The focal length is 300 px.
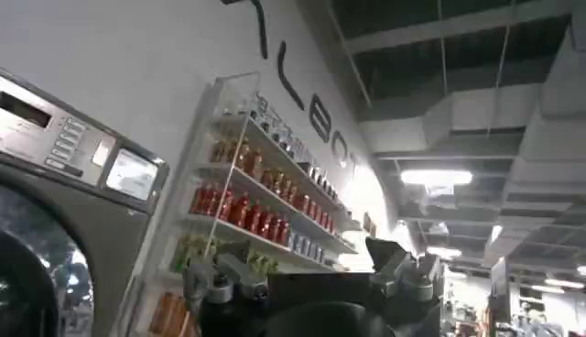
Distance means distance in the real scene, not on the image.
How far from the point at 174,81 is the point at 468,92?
4279mm

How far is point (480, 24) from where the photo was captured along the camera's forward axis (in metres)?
3.453

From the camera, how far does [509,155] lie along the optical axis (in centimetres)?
508.8

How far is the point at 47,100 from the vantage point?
50.0 cm

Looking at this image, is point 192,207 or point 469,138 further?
point 469,138

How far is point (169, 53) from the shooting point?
1740 millimetres

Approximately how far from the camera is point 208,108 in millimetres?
1963

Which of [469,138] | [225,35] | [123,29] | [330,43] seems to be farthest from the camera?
[469,138]

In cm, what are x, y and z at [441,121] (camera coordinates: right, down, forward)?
(240.5, -88.1, 500.1)

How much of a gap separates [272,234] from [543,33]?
4299mm

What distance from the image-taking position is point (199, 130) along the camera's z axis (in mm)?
1917

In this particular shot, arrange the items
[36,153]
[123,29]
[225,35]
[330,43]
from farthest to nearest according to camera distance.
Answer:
[330,43] → [225,35] → [123,29] → [36,153]

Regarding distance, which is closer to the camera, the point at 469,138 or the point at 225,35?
the point at 225,35

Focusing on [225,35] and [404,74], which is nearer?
[225,35]

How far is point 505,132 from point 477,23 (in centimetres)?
259.7

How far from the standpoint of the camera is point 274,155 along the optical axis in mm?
2234

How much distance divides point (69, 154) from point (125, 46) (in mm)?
1229

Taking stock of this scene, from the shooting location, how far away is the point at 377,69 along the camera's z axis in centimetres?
514.9

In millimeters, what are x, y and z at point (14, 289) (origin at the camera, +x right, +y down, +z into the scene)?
(-486, 198, 518)

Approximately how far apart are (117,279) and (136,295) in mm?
1103

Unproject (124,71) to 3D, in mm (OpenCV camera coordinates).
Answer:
(-856, -509, 1492)

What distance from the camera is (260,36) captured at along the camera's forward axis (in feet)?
8.471

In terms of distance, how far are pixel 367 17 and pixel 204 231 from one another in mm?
3699
